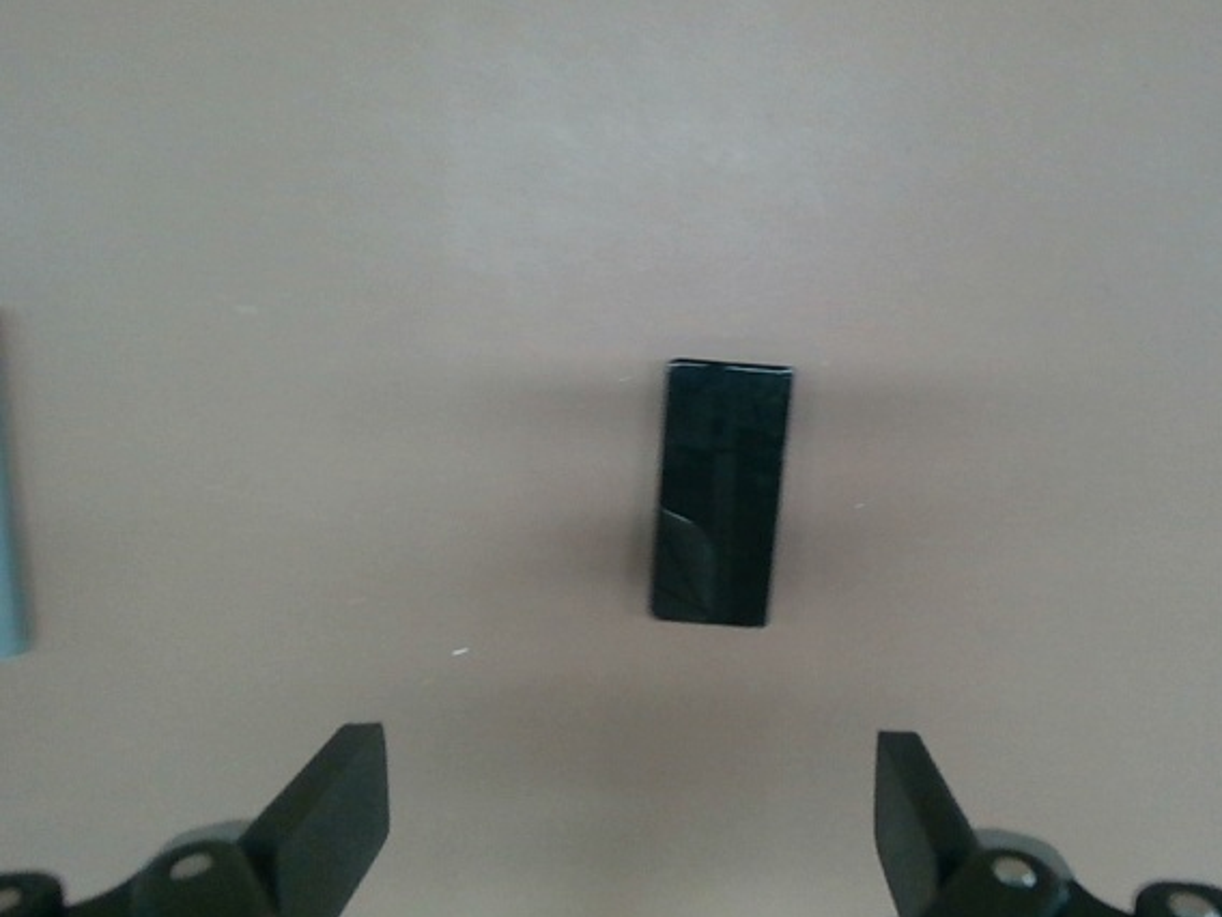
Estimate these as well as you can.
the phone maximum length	156 mm.
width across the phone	70 mm.
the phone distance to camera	486 mm.
